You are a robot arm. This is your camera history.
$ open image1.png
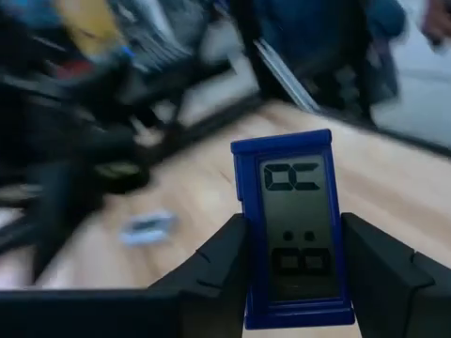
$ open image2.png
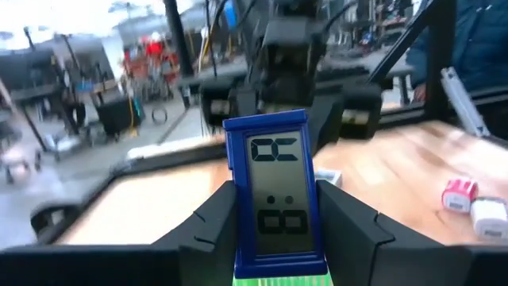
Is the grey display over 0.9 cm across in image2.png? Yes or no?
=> Yes.
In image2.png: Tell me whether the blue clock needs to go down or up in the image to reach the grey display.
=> Up.
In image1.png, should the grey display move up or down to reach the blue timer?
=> Down.
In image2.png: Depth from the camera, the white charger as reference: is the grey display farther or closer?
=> Closer.
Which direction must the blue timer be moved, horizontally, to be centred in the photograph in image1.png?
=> Left.
